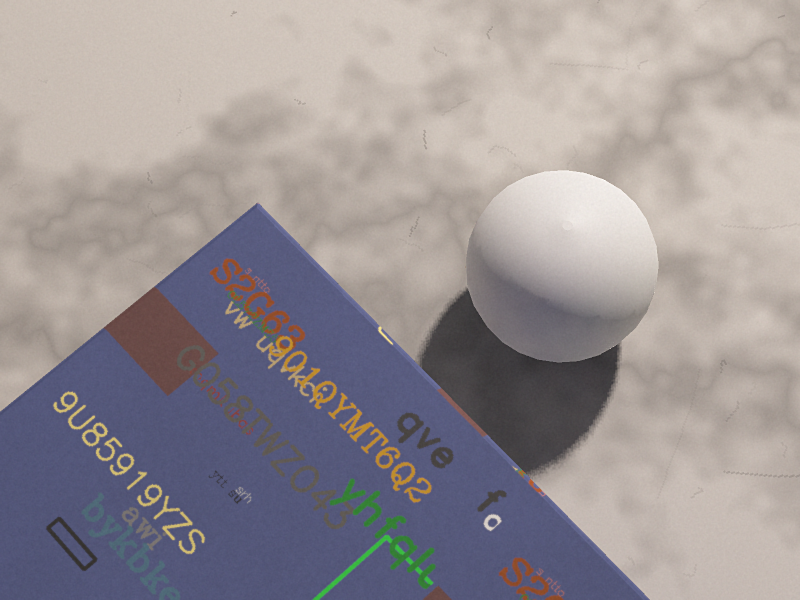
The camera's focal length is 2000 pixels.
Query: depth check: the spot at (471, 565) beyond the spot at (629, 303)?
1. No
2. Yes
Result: 1
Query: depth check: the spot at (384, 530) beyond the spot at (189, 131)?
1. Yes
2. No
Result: 2
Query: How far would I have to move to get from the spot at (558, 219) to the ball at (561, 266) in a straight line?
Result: 10 mm
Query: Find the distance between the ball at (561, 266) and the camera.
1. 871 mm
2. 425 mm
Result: 2
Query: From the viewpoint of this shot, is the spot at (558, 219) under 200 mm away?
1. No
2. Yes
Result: 1
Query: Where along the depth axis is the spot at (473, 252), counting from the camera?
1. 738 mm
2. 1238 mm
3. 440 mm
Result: 3
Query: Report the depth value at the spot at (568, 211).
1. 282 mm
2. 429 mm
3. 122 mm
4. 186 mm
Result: 2
